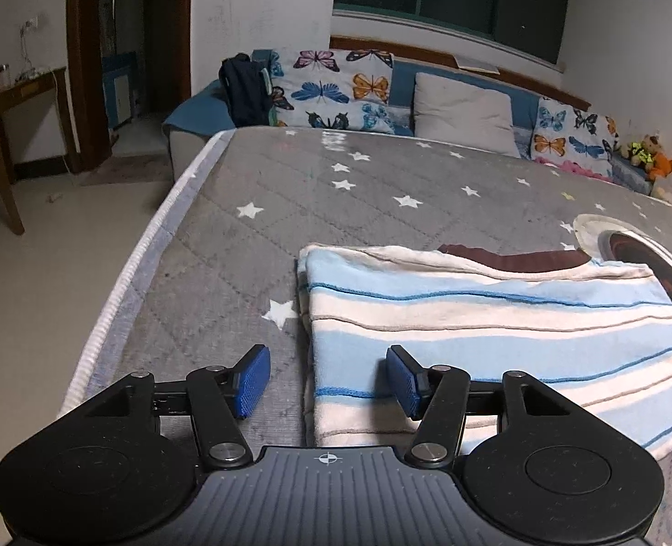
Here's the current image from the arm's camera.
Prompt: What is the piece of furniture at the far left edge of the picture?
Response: A wooden table

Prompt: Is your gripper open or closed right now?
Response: Open

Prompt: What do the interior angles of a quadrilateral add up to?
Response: The interior angles of a quadrilateral add up to 360 degrees.

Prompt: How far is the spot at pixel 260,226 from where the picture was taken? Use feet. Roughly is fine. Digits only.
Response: 1

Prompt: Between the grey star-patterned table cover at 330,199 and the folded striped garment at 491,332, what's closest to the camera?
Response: folded striped garment

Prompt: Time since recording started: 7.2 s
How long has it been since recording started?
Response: 7.2 s

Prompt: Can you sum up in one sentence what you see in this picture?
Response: A folded blue and white striped cloth lies on a grey quilted cover with white stars in front of the gripper, with a blue sofa and patterned cushions in the background.

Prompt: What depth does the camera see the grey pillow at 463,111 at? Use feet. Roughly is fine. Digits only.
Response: 5

